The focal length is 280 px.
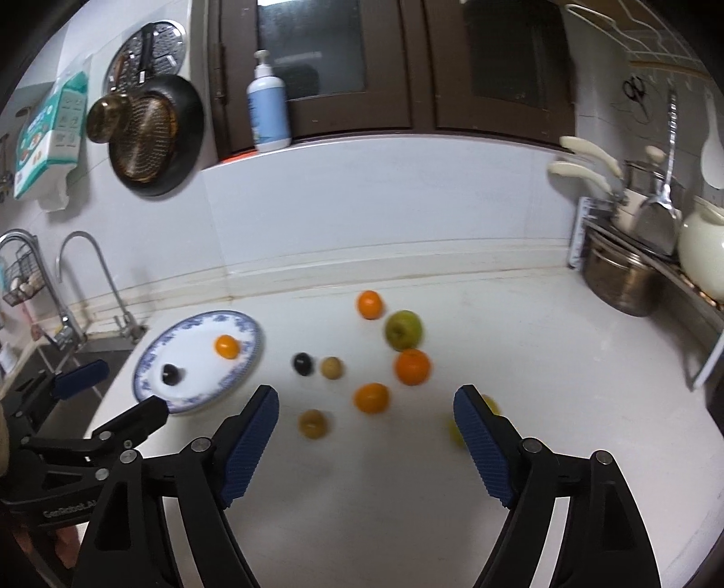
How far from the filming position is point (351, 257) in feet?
1.572

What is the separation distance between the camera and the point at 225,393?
30.0 centimetres

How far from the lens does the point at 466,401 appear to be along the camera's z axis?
0.096 m

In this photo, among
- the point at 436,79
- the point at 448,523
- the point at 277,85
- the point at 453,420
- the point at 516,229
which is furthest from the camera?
the point at 516,229

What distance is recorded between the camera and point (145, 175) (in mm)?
316

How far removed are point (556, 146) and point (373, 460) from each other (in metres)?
0.674

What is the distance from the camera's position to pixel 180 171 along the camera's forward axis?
341 mm

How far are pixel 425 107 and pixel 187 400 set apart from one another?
58.7 centimetres

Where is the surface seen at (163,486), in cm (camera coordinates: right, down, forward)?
(-6.1, 5.3, 5.5)

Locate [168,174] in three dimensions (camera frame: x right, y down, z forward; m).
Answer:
(-0.324, -0.225, 0.332)

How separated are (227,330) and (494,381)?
38.0 cm

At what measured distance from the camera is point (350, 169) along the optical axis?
39.7 cm

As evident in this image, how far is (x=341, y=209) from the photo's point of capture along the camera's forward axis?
434 millimetres

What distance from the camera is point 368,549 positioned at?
155 millimetres

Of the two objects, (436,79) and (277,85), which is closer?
(277,85)

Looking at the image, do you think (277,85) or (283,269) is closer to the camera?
(277,85)

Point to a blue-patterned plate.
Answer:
(150, 389)

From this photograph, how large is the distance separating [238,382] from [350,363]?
0.144 metres
